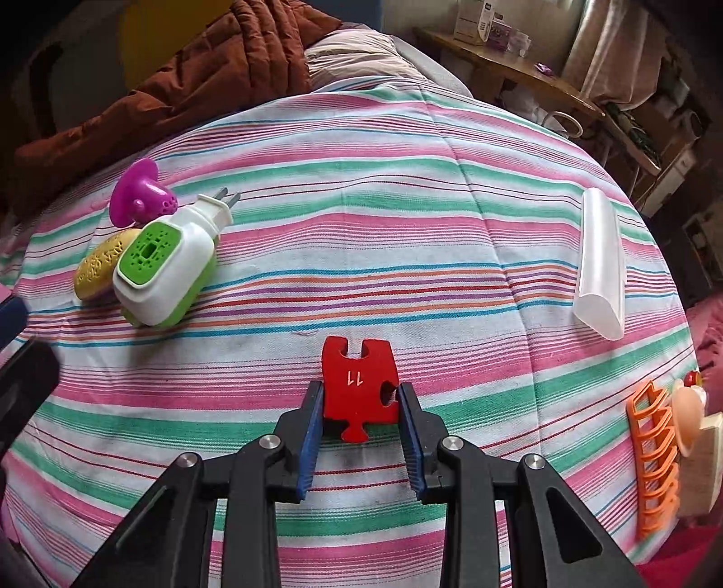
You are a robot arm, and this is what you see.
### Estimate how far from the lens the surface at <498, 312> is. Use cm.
Roughly 14.7 centimetres from the viewpoint.

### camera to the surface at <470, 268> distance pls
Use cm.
Its depth is about 15.7 centimetres.

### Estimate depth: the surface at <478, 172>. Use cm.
It's 19.8 centimetres away.

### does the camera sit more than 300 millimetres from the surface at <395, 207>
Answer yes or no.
No.

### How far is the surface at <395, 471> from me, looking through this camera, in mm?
Around 112 millimetres.

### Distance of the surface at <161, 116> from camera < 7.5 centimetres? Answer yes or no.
No.

